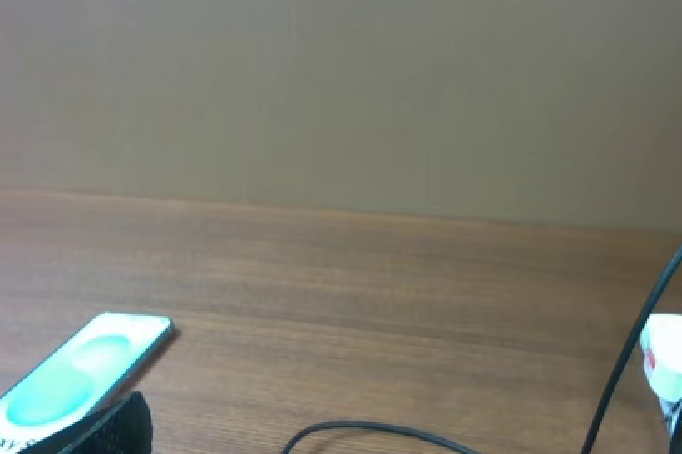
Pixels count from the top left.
How long is a straight line from the fingertips to the phone near x=72, y=381? A rough figure will do.
0.36 m.
